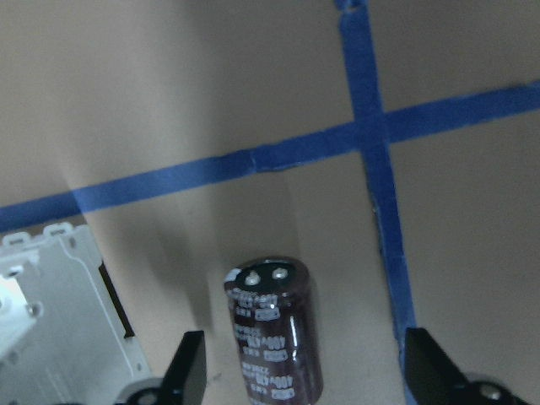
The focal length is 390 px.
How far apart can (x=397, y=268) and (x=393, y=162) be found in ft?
0.14

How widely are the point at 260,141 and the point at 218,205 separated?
0.03 m

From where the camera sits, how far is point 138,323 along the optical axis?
0.17 m

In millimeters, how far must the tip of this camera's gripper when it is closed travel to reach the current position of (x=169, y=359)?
59

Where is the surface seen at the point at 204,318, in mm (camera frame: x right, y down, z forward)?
(-29, 49, 163)

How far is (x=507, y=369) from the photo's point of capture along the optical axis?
16.6 cm

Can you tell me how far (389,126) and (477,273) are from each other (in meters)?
0.07

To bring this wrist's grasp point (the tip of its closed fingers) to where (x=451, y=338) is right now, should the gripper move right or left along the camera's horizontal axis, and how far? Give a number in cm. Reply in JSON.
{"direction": "right", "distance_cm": 6.2}

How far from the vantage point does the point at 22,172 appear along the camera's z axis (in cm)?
14.5

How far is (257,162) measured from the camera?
141 mm

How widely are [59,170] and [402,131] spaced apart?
0.12 meters

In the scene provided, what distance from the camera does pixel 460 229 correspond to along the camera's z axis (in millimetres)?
147

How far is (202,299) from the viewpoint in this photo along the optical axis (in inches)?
6.30

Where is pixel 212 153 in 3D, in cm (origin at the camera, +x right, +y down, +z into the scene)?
(-2.2, -1.7, 14.1)

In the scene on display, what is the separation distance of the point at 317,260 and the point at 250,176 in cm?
4.2

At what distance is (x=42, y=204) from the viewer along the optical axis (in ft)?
0.49

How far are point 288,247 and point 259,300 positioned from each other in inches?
1.23

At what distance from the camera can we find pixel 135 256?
0.15 meters

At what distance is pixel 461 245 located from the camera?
14.9 centimetres

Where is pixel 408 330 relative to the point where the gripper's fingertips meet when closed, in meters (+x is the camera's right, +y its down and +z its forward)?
(0.039, -0.010, -0.015)

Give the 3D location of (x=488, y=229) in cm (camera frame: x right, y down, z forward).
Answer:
(8.1, 1.1, 14.6)
